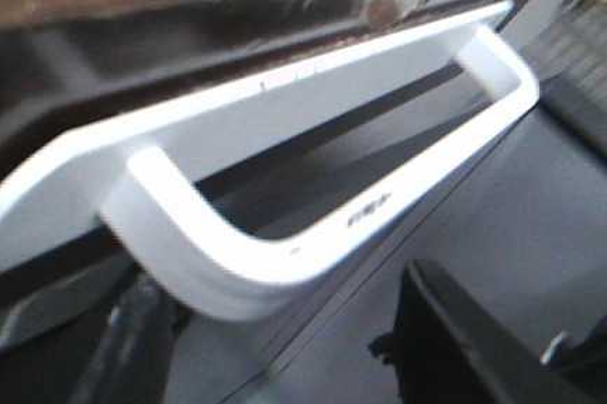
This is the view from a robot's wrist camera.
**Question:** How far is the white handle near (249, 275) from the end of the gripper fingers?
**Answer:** I'd put it at 3 centimeters.

